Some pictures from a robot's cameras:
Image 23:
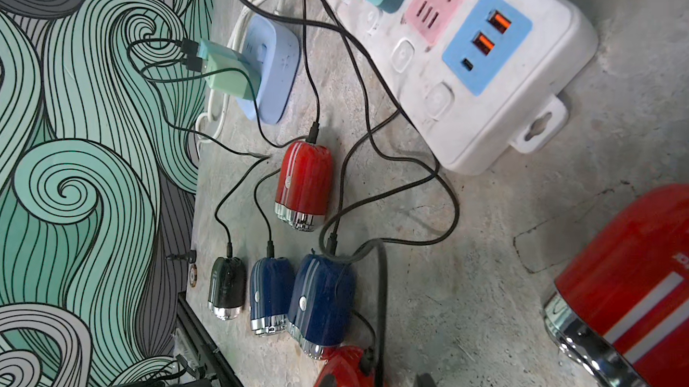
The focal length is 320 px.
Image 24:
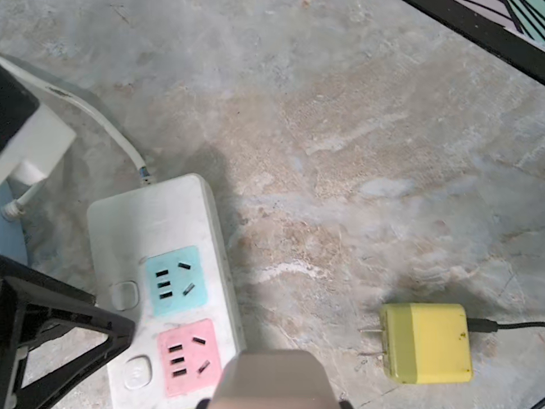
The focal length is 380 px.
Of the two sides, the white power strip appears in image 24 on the left.
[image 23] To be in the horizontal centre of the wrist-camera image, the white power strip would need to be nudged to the left.
